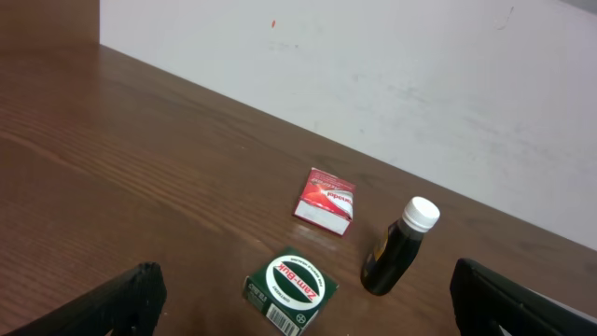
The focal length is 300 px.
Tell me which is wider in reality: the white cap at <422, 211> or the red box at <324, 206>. The red box.
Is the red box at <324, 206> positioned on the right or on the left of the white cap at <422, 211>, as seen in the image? Left.
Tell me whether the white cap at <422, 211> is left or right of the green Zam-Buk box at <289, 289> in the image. Right.
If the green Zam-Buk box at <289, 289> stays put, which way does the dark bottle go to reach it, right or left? Left.
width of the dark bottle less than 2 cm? No.
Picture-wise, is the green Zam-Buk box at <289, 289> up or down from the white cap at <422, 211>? Down.
